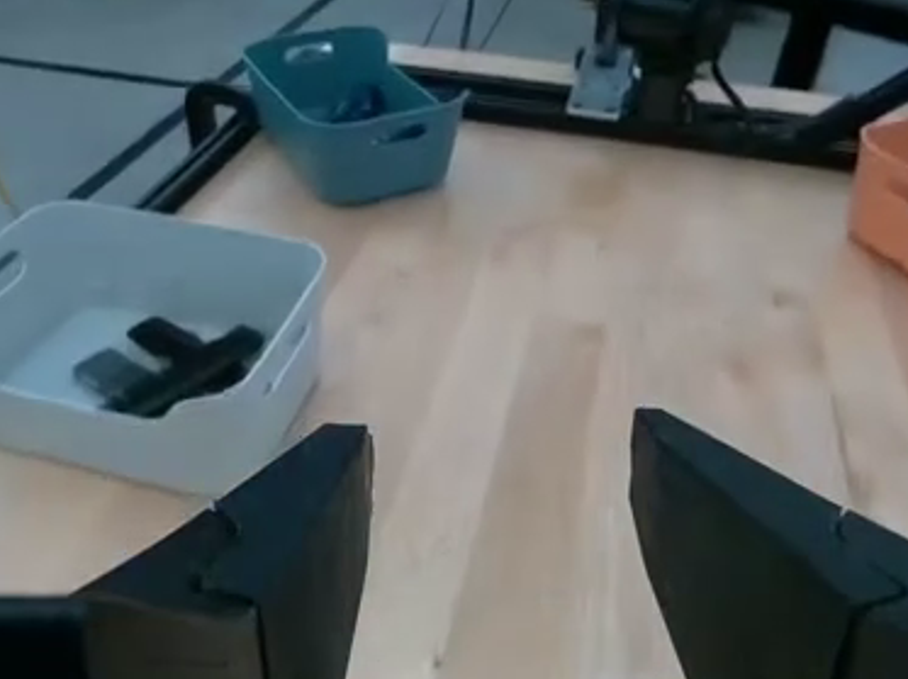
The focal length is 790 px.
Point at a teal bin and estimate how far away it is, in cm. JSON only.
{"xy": [366, 159], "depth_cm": 61.2}
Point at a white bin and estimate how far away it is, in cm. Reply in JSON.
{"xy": [86, 268], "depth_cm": 50.8}
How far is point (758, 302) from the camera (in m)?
0.545
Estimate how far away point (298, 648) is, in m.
0.069
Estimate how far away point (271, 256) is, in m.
0.464
